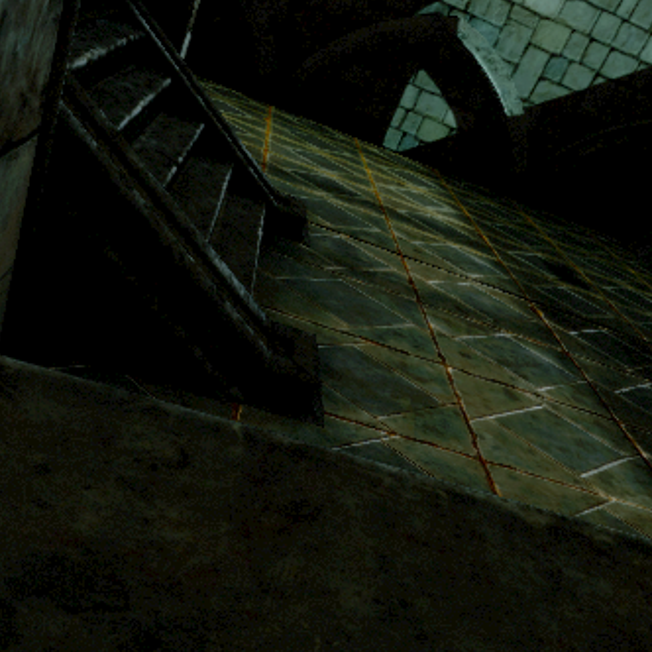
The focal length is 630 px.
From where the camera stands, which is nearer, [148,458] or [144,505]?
[144,505]

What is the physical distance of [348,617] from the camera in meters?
1.14

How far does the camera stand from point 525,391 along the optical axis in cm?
450

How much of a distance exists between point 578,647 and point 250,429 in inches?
31.9

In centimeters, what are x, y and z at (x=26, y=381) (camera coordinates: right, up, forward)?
(-63, -12, 131)

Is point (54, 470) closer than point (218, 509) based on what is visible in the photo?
Yes

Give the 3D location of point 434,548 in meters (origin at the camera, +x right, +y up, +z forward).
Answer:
(0.23, -0.48, 1.38)

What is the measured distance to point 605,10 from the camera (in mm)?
9387

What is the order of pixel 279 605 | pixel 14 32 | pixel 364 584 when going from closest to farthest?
pixel 279 605
pixel 364 584
pixel 14 32

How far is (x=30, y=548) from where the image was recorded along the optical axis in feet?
3.30

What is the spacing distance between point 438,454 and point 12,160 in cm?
249

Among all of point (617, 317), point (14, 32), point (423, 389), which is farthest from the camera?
point (617, 317)

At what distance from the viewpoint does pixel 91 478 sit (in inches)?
46.0

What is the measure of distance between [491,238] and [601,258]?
98.5 inches

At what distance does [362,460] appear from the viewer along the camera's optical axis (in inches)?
60.5

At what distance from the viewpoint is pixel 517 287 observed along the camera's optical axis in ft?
21.4

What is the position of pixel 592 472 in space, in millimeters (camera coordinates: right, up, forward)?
(1613, -884, 3916)

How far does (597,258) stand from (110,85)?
764cm

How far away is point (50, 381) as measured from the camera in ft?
4.38

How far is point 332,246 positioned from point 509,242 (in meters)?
3.43

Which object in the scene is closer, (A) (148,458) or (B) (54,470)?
(B) (54,470)

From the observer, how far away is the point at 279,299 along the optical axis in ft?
13.9

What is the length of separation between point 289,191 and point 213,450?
5.21 metres
